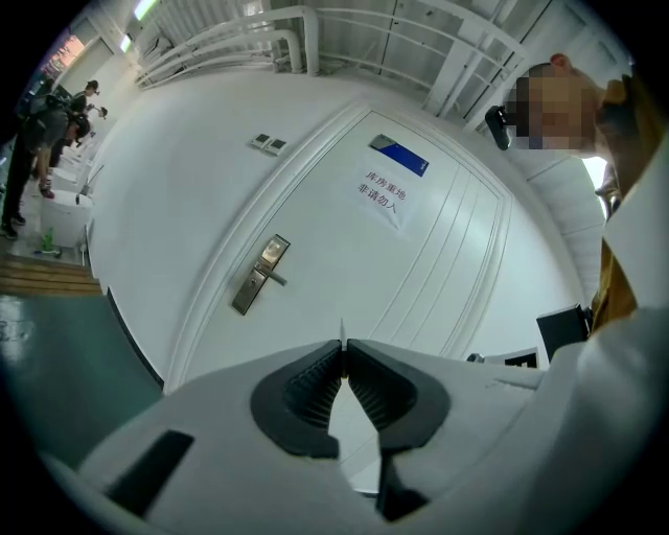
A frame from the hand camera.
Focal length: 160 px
> Now find how far the lock located at x=262, y=274 is from the spot at x=258, y=167.
47.7 centimetres
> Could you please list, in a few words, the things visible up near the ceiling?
White pipes, beams and lights
> What's the z-distance of the lock located at x=262, y=274 from the camera?
55.6 centimetres
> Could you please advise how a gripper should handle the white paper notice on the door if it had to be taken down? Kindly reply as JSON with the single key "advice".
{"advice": "Pinch one edge lightly and peel it away slowly so the paper does not tear."}
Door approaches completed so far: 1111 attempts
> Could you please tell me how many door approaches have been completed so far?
So far, 1111 attempts have been completed.
> Give me the depth of the paper sign located at x=385, y=192.
59.7 centimetres
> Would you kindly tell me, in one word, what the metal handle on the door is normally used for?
Opening
